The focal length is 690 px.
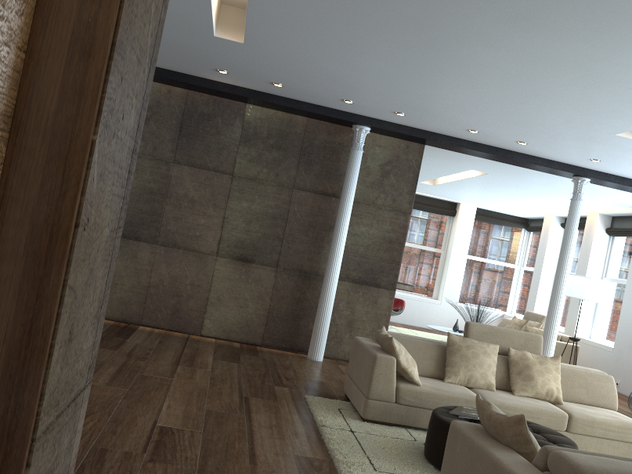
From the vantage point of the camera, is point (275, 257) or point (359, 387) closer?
point (359, 387)

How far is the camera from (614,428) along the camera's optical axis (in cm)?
592

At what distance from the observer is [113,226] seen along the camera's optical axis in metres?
1.23

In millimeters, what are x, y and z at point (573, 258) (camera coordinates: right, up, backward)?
(5297, -450, -14068)

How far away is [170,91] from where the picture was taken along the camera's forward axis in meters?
8.44

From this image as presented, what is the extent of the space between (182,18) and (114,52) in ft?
17.1

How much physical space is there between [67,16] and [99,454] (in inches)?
133

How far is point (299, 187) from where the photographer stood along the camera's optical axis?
864 cm

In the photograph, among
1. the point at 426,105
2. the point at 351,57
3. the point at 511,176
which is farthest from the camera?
the point at 511,176

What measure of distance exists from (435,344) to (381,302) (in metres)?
2.40

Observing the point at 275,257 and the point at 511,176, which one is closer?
the point at 275,257

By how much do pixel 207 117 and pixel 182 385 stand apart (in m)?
3.78

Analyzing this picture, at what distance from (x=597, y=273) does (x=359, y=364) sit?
323 inches

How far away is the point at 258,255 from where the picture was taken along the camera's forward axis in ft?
28.2

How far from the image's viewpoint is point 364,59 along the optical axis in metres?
5.94

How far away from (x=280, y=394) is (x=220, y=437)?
64.7 inches

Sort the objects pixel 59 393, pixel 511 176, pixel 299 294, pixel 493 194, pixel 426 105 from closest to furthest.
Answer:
1. pixel 59 393
2. pixel 426 105
3. pixel 299 294
4. pixel 511 176
5. pixel 493 194

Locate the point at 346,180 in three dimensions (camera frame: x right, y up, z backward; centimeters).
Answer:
(37, 68, -844)

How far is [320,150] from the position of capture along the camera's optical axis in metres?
8.67

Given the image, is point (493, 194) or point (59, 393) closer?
point (59, 393)

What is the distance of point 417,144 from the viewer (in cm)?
882

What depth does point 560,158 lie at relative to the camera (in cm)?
839

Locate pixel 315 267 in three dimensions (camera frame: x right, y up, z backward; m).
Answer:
(-0.01, -0.38, -8.68)
